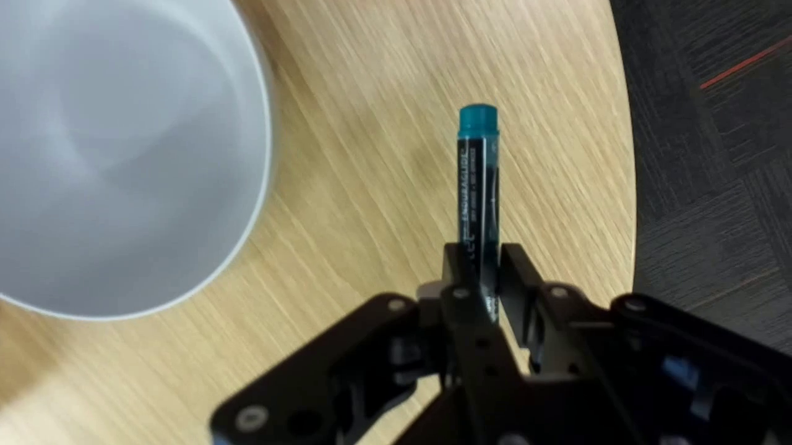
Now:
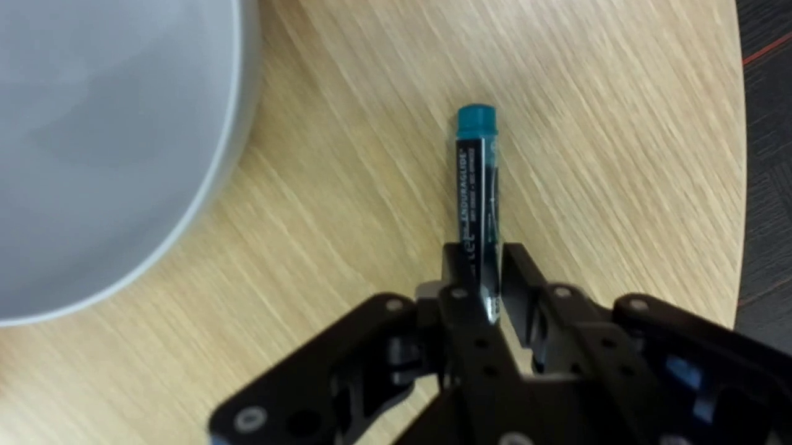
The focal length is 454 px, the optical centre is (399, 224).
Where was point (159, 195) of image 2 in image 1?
[201, 224]
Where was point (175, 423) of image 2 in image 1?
[205, 389]
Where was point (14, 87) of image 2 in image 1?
[94, 140]
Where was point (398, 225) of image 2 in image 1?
[378, 250]
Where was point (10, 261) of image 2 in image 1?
[99, 273]
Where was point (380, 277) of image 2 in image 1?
[364, 287]
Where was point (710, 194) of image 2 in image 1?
[610, 235]
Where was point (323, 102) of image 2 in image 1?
[323, 158]
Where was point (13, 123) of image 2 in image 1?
[92, 166]
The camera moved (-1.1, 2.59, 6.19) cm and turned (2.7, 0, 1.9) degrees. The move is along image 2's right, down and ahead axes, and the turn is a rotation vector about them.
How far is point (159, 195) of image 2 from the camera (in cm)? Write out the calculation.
Match in image 1: (201, 224)
Lens distortion: small
With the camera's turn undone = (201, 224) rotated by (-2.7, 0, -1.9) degrees = (201, 252)
Disparity in y = 252 - 195 = 57 px
Pixels from centre = 252 - 224 = 28 px
Depth = (focal length * move down - pixels from centre * move ahead) / disparity = (454 * 2.59 - 28 * 6.19) / 57 = (1175.86 - 173.32) / 57 = 1002.54 / 57 = 17.6 cm
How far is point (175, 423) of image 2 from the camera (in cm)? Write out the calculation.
Match in image 1: (205, 389)
Lens distortion: small
With the camera's turn undone = (205, 389) rotated by (-2.7, 0, -1.9) degrees = (207, 420)
Disparity in x = 207 - 175 = 32 px
Pixels from centre = 207 - 399 = -192 px
Depth = (focal length * move right - pixels from centre * move ahead) / disparity = (454 * (-1.1) - (-192) * 6.19) / 32 = (-499.4 - (-1188.48)) / 32 = 689.08 / 32 = 21.5 cm
